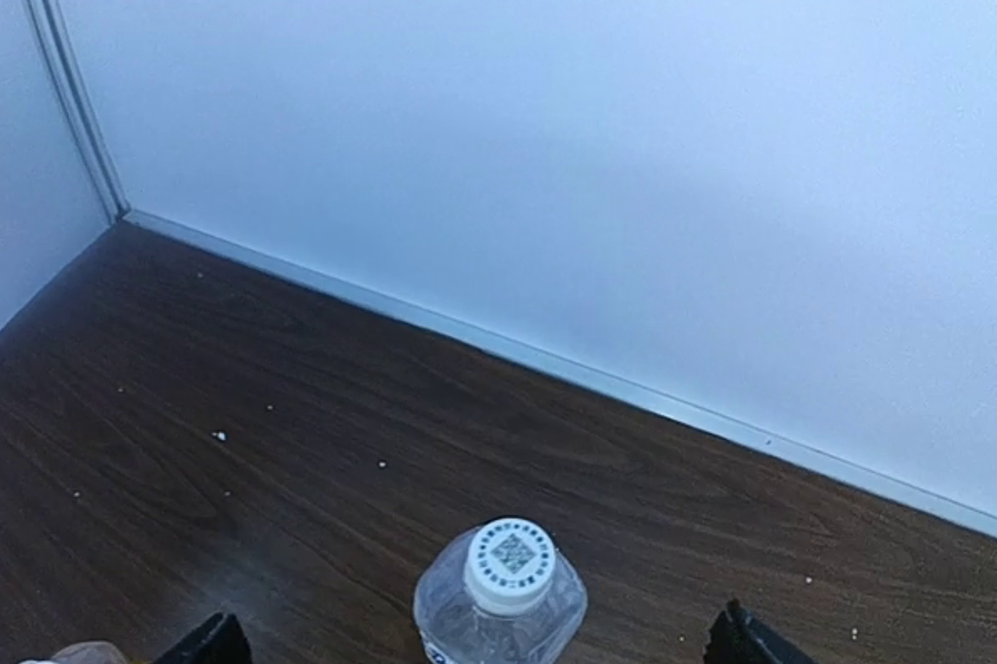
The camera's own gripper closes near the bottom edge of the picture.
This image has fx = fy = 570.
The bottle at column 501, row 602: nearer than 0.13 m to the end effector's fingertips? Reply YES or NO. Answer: YES
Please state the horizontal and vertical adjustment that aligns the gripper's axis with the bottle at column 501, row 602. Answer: 0.008 m to the right, 0.061 m down
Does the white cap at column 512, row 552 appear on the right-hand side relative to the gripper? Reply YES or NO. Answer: YES
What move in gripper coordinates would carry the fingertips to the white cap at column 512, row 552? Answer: 0.012 m to the right, 0.046 m down, 0.075 m forward
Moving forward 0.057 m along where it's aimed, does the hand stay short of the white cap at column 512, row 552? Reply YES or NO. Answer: YES
